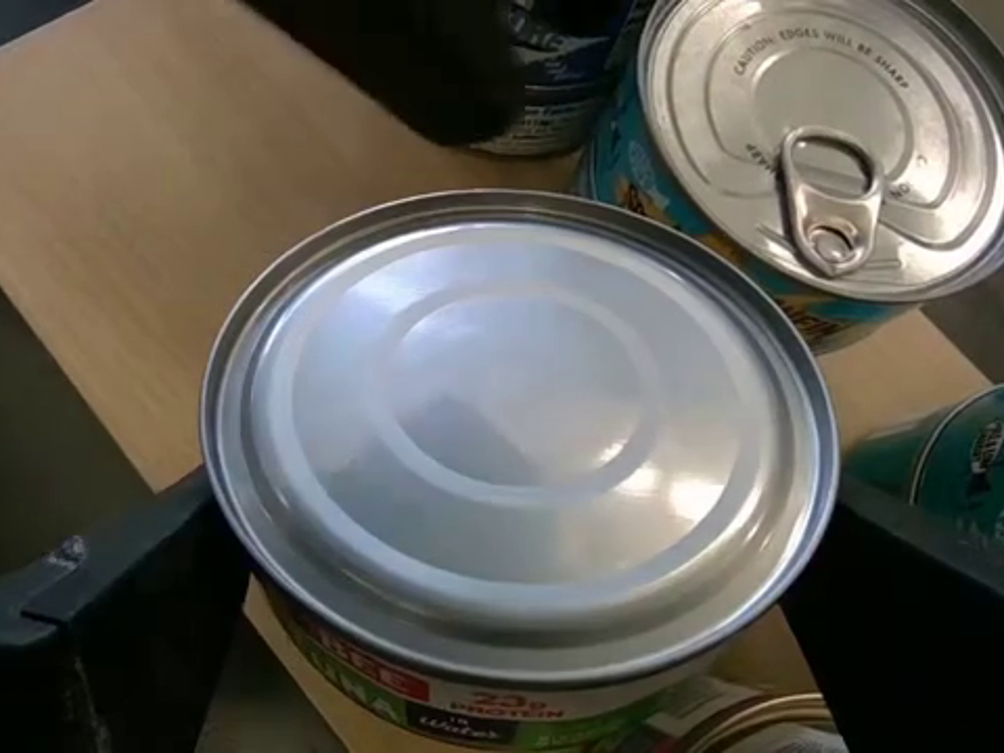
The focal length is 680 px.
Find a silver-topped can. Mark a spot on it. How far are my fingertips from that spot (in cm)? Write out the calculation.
Where the fingertips would meet: at (520, 492), depth ≈ 10.9 cm
Silver-topped can: at (521, 448), depth ≈ 8.6 cm
Forward = object depth − fingertip depth = 8.6 − 10.9 = -2.3 cm
Right of the fingertips ≈ -0.2 cm
Down from the fingertips ≈ -0.9 cm
Straight-line distance = √(forward² + right² + down²) = √((-2.3)² + (-0.2)² + (-0.9)²) = 2.5 cm
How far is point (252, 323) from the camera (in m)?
0.10
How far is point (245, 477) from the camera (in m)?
0.08
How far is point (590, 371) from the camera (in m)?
0.09
